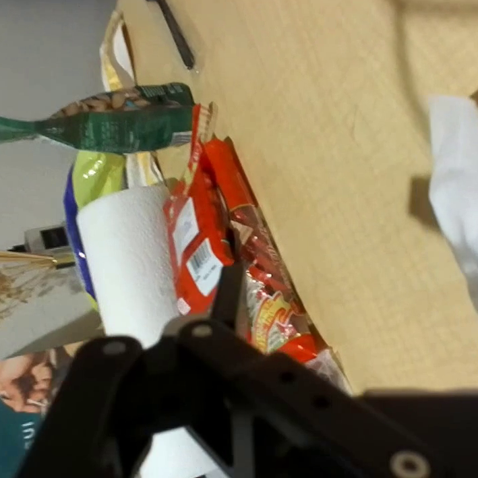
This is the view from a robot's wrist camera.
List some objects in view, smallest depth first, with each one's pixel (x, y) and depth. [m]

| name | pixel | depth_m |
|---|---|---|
| red snack bag | [277, 319] | 0.362 |
| red snack bag | [194, 212] | 0.399 |
| white paper towel roll | [124, 234] | 0.478 |

